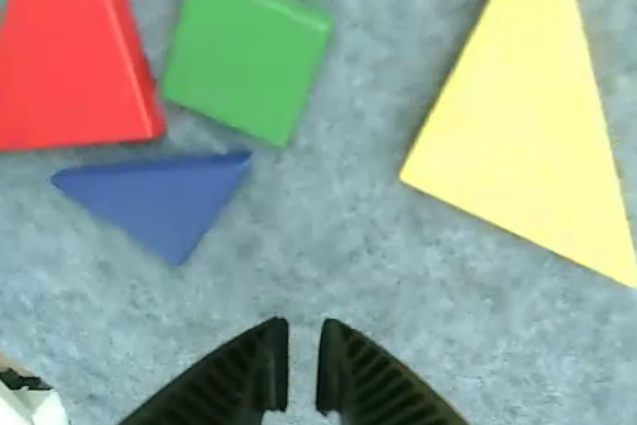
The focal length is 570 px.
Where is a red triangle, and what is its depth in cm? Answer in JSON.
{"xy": [65, 81], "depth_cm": 15.5}
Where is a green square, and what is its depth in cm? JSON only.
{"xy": [248, 47], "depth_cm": 13.8}
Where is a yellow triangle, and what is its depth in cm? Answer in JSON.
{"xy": [511, 148], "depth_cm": 14.2}
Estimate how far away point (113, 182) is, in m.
0.167
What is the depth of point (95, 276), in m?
0.201
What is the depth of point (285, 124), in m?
0.146
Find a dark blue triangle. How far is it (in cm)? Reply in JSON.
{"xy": [166, 203], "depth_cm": 16.7}
